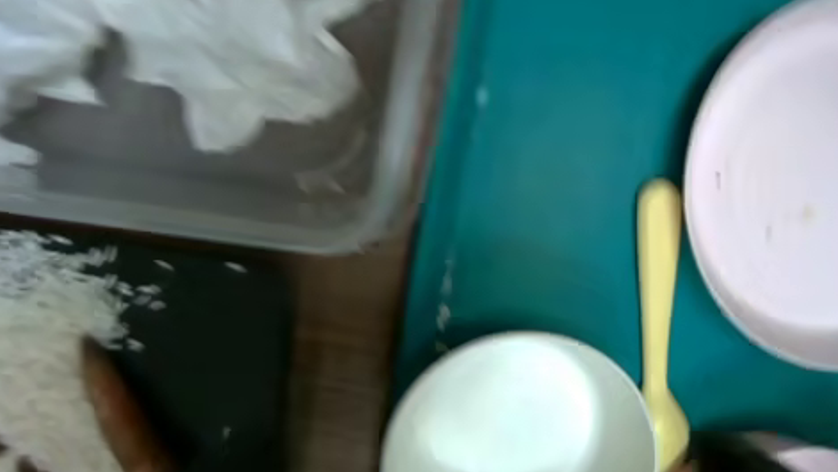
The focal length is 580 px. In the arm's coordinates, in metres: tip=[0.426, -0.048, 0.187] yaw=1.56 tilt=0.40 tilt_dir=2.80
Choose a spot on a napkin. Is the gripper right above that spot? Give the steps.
Napkin: at (139, 25)
Where the gripper would land: (438, 280)
Offset right in the image ≈ -0.124 m
Offset up in the image ≈ 0.110 m
Image right, in the arm's axes = (cos(yaw), sin(yaw)) = (cos(1.56), sin(1.56)) = (0.011, 1.000)
Image up, in the arm's axes = (-sin(yaw), cos(yaw)) = (-1.000, 0.011)
Move = offset right × image right + offset up × image up = -0.124 × (0.011, 1.000) + 0.110 × (-1.000, 0.011) = (-0.111, -0.123) m
Goal = tip + move = (0.426, -0.048) + (-0.111, -0.123) = (0.315, -0.171) m
Distance to move = √((-0.111)² + (-0.123)²) = 0.166 m
Lined up (within 0.02 m)? 0.166 ≥ 0.02, so no
